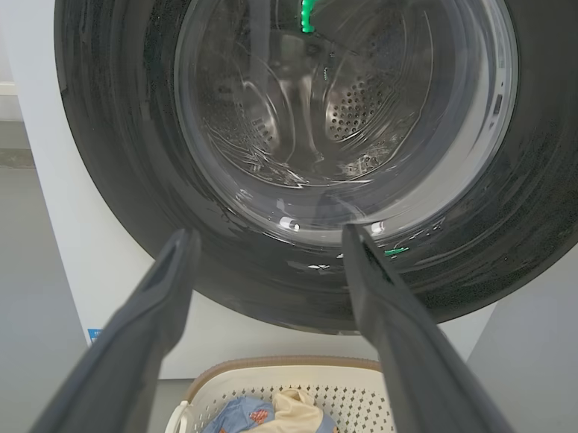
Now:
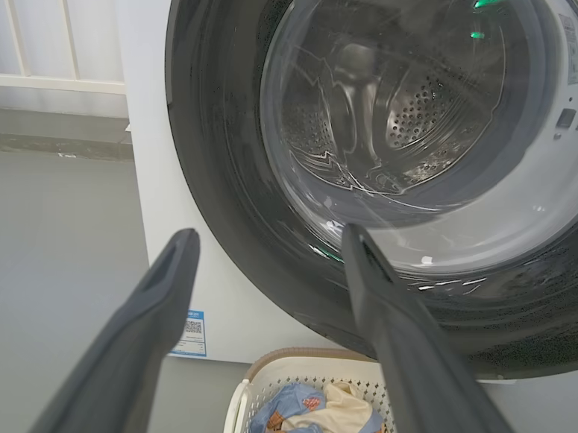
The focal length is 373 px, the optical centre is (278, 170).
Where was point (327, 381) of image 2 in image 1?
[275, 390]
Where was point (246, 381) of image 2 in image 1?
[185, 402]
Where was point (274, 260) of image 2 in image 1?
[208, 269]
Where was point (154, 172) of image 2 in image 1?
[65, 181]
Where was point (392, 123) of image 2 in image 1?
[331, 116]
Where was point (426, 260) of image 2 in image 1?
hidden
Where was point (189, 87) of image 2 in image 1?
[92, 83]
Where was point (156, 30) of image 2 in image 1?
[51, 19]
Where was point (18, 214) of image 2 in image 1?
out of view
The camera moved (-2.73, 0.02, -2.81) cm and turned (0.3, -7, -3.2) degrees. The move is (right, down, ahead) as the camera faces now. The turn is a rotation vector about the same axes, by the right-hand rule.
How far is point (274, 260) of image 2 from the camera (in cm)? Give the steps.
In image 1: (208, 269)
Lens distortion: small
Corrected for the turn = (208, 269) rotated by (-0.3, 7, 3.2) degrees = (249, 267)
Disparity in x = 249 - 274 = -25 px
Pixels from centre = 249 - 278 = -29 px
Depth = (focal length × move right - pixels from centre × move ahead) / disparity = (373 × (-2.73) - (-29) × (-2.81)) / (-25) = (-1018.29 - 81.49) / (-25) = -1099.78 / (-25) = 44.0 cm
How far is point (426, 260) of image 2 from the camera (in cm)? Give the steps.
In image 1: hidden, so can't triangulate
Depth ≈ 46.3 cm
